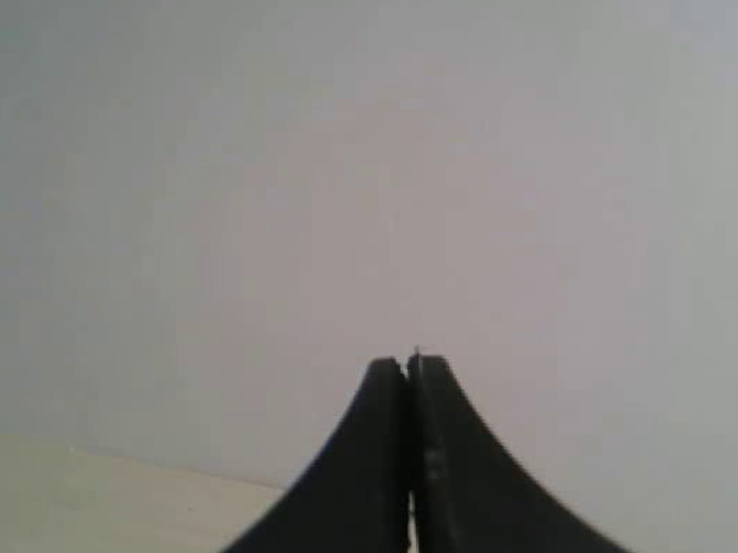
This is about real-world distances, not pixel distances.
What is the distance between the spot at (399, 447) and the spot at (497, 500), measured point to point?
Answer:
Just about 1.9 cm.
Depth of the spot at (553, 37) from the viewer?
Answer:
Its depth is about 60.8 cm.
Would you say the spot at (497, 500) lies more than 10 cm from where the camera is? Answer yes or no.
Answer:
No
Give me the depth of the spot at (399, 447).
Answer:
9.1 cm.
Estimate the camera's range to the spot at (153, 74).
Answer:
Roughly 59.5 cm from the viewpoint.
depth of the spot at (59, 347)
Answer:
I'd say 66.0 cm.
